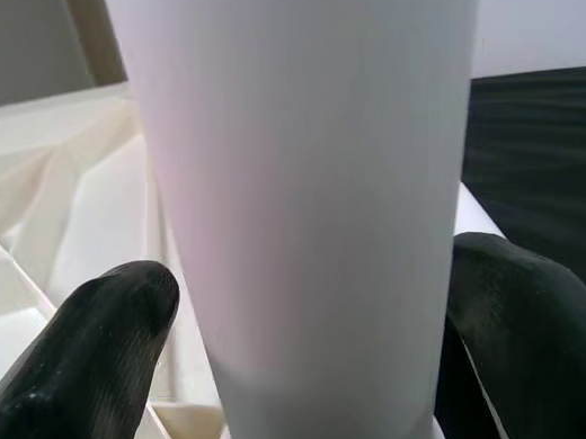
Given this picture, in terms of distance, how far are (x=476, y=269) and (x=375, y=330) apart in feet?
0.104

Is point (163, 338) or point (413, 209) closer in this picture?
point (413, 209)

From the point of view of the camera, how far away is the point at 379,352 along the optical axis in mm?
62

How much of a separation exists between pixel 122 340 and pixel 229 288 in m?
0.023

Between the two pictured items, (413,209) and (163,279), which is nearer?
(413,209)

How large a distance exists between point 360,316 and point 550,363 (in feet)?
0.094

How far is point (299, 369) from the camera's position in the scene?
0.062 m

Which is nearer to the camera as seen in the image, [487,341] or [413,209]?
[413,209]

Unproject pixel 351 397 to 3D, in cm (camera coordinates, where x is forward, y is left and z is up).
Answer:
(6.4, -0.8, -2.5)

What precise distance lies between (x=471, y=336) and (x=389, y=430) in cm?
2.4

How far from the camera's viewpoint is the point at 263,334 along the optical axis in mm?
61

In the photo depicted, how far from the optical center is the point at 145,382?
0.075 m

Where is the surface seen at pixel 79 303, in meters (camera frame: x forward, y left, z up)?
(0.071, 0.035, -0.014)

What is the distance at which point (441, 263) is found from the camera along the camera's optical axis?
62mm

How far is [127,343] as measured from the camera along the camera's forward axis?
0.071 metres

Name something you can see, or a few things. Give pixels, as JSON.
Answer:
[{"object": "leg", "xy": [300, 193]}]

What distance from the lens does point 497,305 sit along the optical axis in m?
0.076

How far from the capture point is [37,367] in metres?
0.059
